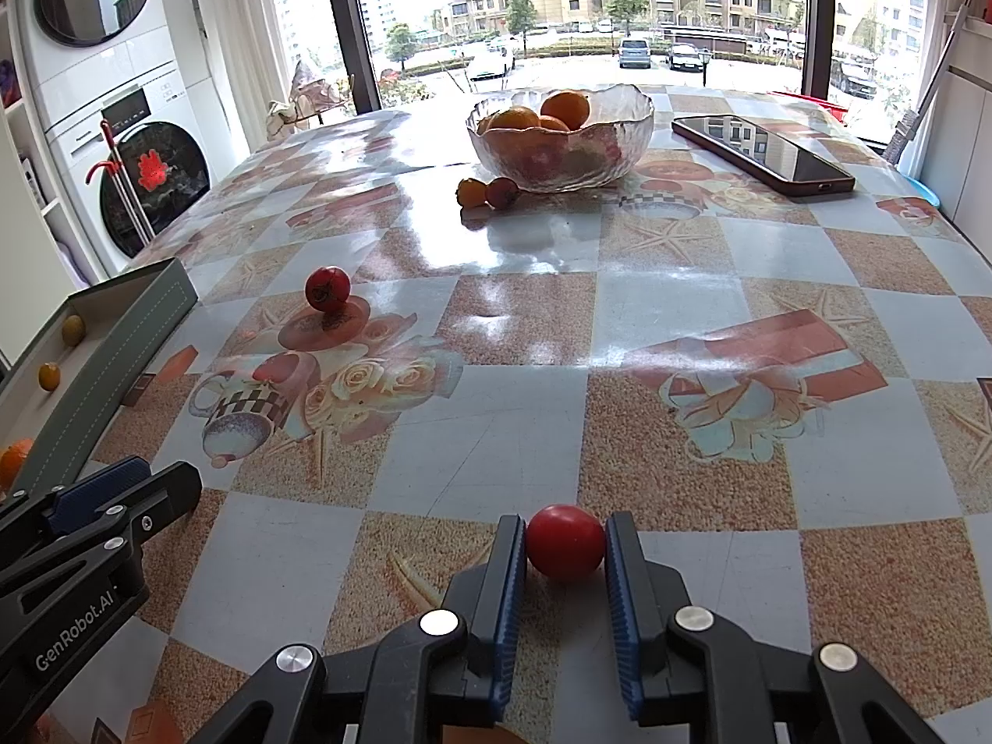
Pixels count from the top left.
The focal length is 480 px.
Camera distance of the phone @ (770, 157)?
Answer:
293 millimeters.
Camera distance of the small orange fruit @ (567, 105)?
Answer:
294 millimeters.
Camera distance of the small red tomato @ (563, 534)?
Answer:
112 millimeters.
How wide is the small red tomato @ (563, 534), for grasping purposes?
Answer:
20 millimeters.
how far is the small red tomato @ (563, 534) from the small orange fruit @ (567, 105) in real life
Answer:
307 millimeters.
